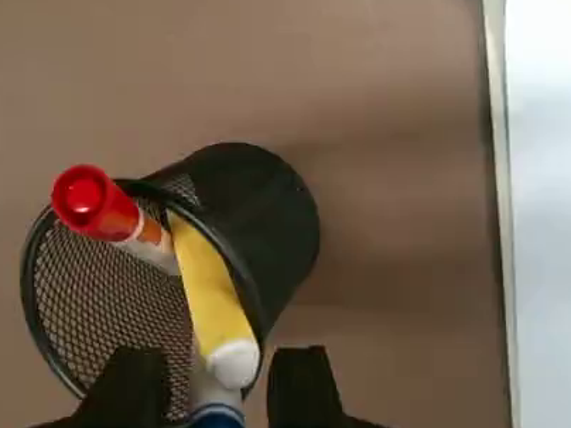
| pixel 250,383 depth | 15.3 centimetres |
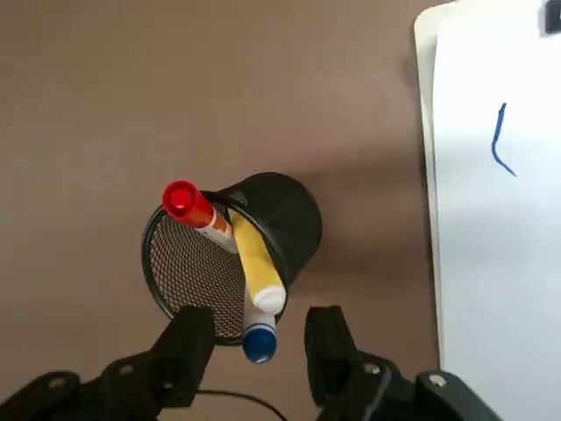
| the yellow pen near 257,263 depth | 17.1 centimetres |
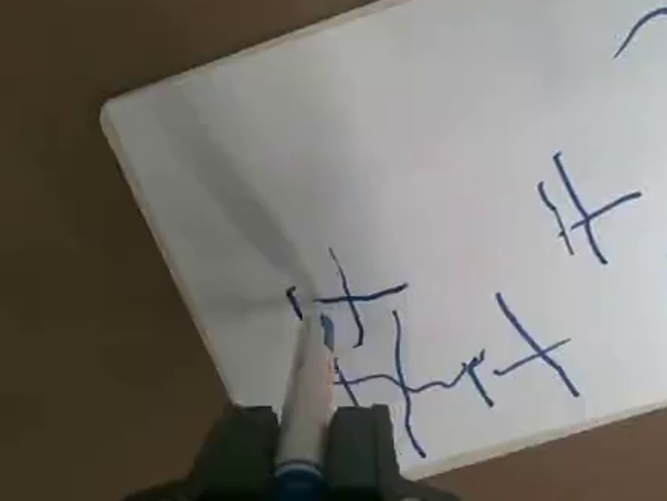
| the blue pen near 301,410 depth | 14.6 centimetres |
